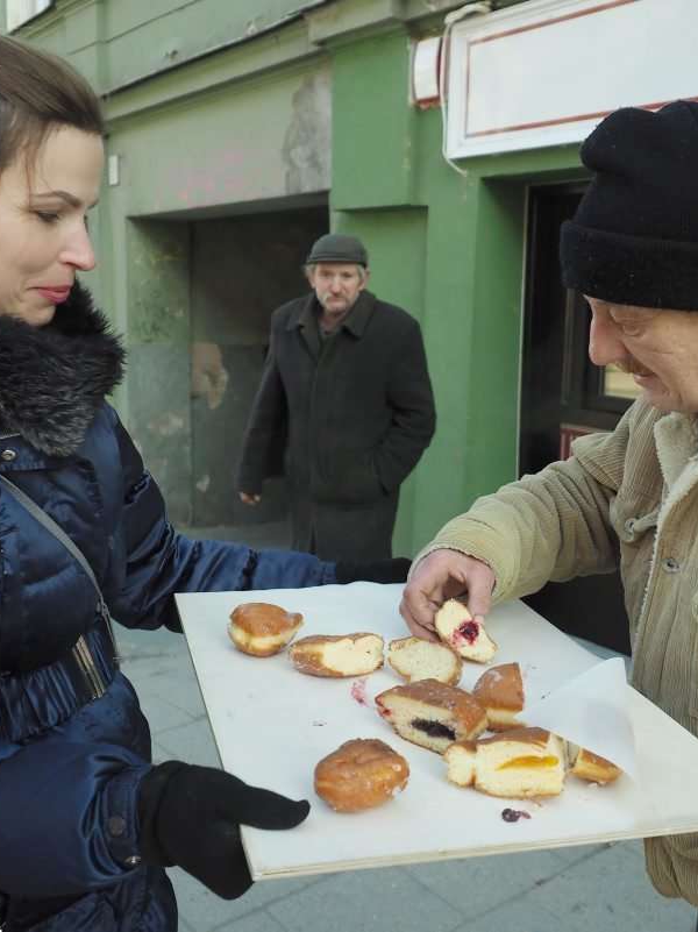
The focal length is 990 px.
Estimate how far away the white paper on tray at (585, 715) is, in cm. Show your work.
Opposite edges: (619, 657), (620, 770)
Actual size ≈ 15.8 cm
Size in pixels = sqrt((620 - 619)^2 + (770 - 657)^2) = 113 px
Distance = focal length * actual size / size in pixels = 990 * 15.8 / 113 = 138.4 cm
